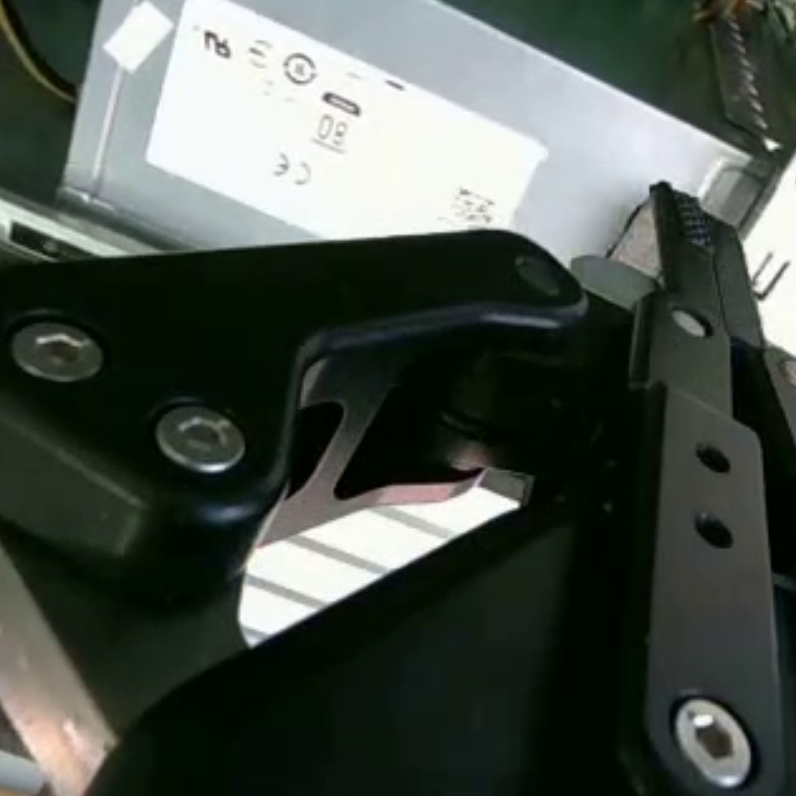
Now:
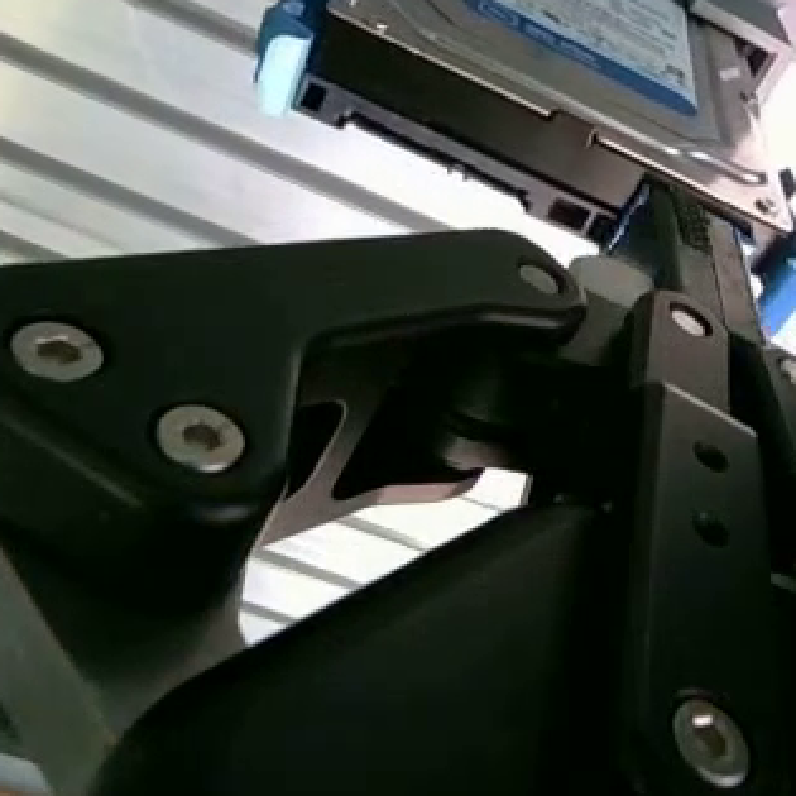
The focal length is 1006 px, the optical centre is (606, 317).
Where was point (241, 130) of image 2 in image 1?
hidden
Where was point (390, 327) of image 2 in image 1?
on the gripper
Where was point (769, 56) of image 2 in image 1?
out of view
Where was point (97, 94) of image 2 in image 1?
hidden
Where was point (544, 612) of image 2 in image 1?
on the gripper
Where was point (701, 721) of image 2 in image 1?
on the gripper
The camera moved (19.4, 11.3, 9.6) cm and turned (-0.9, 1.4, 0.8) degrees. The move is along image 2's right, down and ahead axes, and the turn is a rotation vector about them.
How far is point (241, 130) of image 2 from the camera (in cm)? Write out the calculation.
Match in image 1: hidden, so can't triangulate
Depth ≈ 35.8 cm
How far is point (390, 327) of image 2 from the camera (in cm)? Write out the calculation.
Match in image 1: it moves with the camera, so can't triangulate
Depth ≈ 9.9 cm
